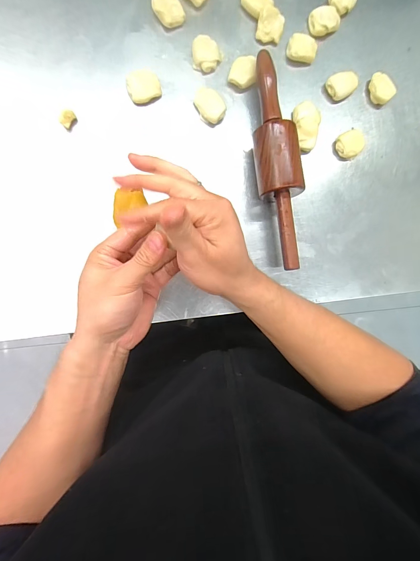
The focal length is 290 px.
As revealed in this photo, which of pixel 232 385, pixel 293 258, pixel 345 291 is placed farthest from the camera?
pixel 345 291

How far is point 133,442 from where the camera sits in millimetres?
241

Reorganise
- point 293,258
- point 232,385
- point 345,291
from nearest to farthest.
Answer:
point 232,385
point 293,258
point 345,291

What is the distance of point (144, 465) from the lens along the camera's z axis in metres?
0.219

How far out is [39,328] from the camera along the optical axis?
0.454 meters

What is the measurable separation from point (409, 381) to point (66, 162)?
51.5 centimetres

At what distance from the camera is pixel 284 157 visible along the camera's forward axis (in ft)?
1.199

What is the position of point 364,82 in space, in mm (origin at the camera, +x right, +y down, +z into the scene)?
(241, -308, 449)

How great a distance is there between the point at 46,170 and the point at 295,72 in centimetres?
40.0

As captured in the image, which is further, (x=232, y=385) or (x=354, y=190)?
(x=354, y=190)

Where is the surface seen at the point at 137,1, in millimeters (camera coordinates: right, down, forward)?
(-105, -402, 415)

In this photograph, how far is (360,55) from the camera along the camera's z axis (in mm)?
455

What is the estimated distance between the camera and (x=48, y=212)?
1.419ft

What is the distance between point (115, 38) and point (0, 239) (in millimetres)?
329

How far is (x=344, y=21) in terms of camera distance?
1.483 ft

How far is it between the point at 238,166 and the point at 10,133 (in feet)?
1.025

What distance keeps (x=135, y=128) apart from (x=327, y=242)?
33.0 centimetres

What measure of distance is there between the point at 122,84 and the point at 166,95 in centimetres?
6.3

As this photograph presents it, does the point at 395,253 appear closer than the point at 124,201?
No

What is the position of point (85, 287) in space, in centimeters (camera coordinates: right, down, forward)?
(-11.6, 0.7, 26.9)

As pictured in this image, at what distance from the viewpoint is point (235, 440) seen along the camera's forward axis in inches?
8.56

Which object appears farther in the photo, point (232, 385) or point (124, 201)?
point (124, 201)

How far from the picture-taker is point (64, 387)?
276 mm
